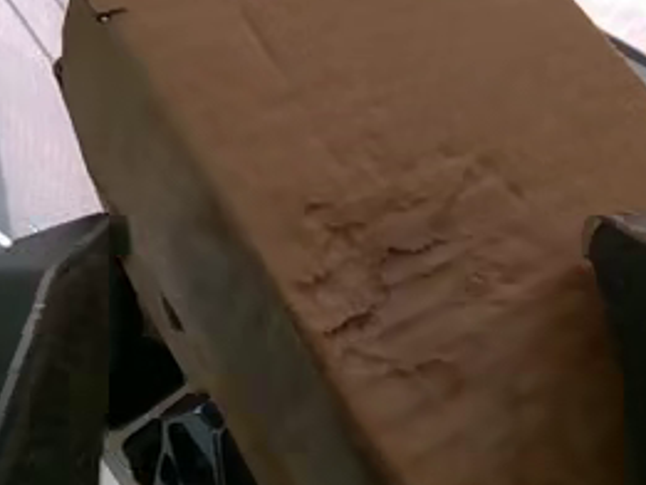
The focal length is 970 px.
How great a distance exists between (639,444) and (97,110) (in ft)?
0.229

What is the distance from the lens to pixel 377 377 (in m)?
0.093

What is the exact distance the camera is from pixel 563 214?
109 mm

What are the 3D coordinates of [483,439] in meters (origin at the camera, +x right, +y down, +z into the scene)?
(0.015, 0.018, 0.091)

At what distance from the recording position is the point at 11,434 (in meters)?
0.067

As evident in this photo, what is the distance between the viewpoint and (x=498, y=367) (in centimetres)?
9.5

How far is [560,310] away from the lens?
10.1cm

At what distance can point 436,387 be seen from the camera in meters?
0.093

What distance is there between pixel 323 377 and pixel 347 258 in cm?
1.3

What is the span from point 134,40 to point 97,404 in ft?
0.135

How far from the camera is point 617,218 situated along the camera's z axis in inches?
3.94

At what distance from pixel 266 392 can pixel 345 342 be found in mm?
14

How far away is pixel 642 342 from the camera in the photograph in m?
0.091

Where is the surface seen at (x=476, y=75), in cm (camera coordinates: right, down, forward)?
(1.9, -2.0, 11.8)

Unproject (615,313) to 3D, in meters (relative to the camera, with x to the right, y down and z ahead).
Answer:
(0.029, 0.007, 0.098)

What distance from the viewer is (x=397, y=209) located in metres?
0.103

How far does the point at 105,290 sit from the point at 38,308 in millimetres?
14
